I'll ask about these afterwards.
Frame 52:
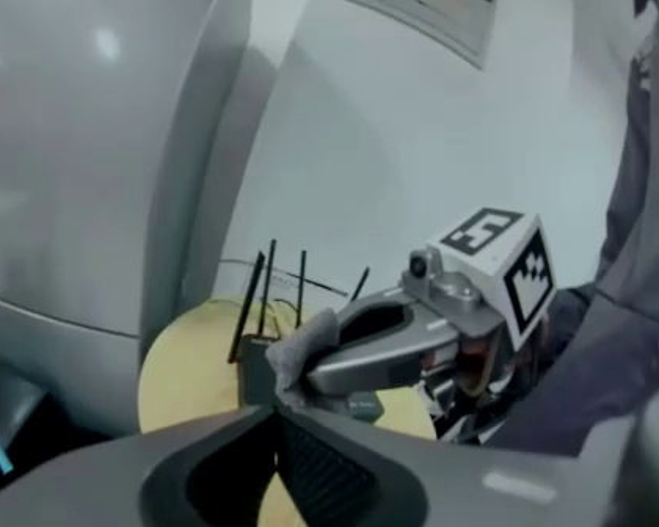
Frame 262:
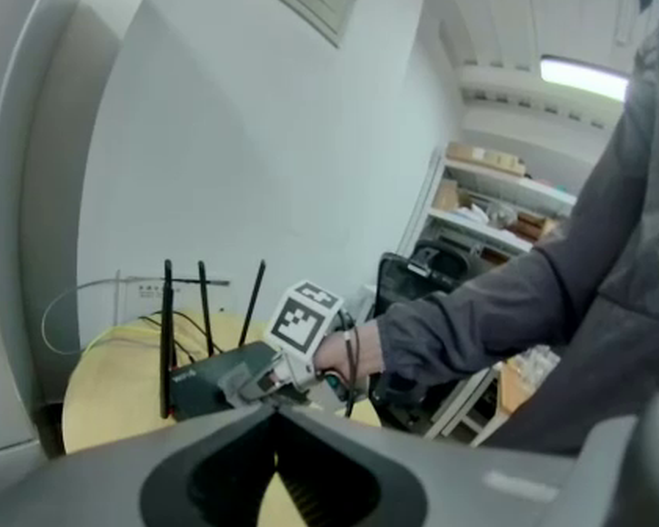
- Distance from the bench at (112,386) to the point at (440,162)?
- Roughly 81.0 inches in a straight line.
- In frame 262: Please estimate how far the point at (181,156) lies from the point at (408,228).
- Just about 62.7 inches.
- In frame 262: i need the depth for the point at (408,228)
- Somewhere near 69.2 inches.
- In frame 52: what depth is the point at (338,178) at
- About 24.6 inches from the camera.
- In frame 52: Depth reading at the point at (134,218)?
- Roughly 11.0 inches.
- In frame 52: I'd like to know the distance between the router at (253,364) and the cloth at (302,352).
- Around 10.2 inches, point to point.
